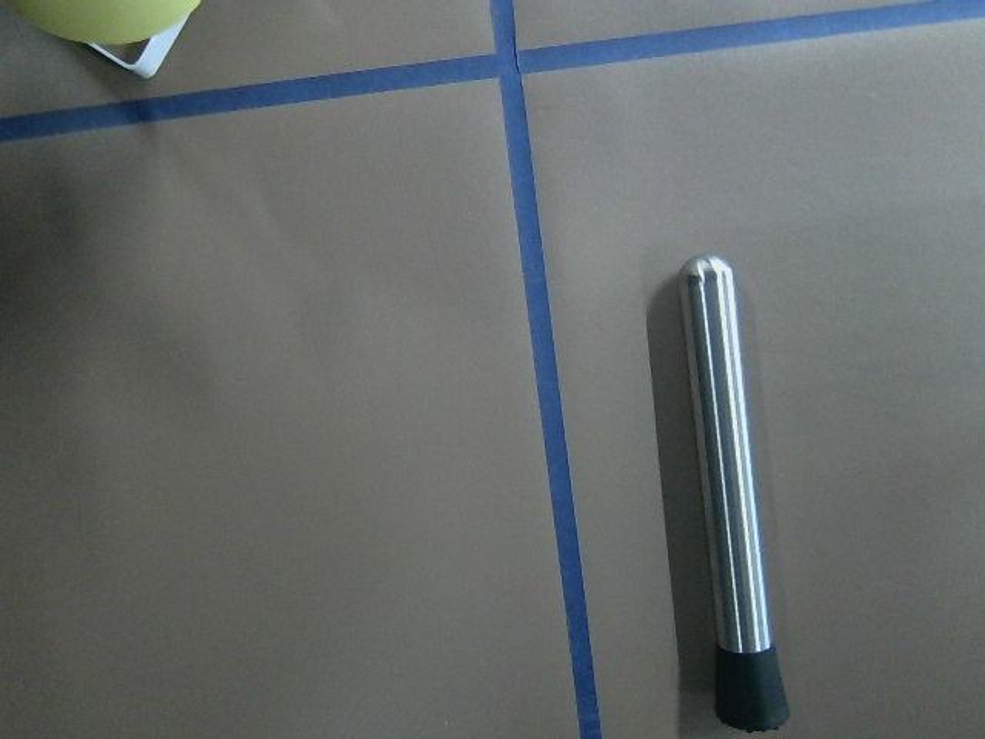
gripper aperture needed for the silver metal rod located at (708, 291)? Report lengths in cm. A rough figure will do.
2cm

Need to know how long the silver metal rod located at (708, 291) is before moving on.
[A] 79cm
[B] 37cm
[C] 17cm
C

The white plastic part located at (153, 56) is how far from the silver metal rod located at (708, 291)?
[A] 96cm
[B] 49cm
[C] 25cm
C

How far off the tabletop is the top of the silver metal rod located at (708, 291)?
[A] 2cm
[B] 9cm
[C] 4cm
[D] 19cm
A

